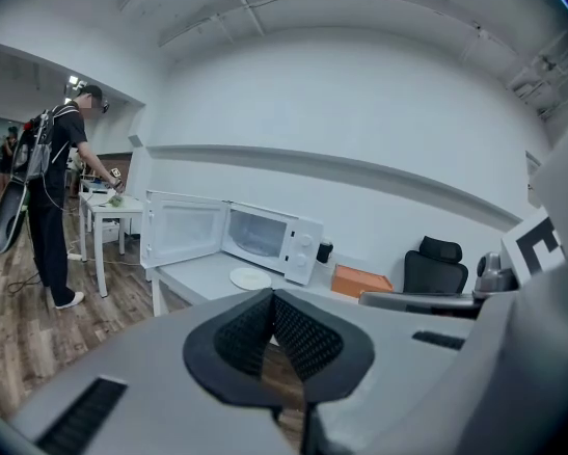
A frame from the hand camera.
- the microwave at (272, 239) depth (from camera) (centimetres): 93.1
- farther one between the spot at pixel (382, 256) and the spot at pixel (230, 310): spot at pixel (382, 256)
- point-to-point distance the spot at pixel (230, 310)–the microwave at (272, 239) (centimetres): 85.2
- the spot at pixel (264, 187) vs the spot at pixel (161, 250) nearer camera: spot at pixel (161, 250)
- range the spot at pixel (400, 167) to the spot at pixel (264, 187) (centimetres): 112.5
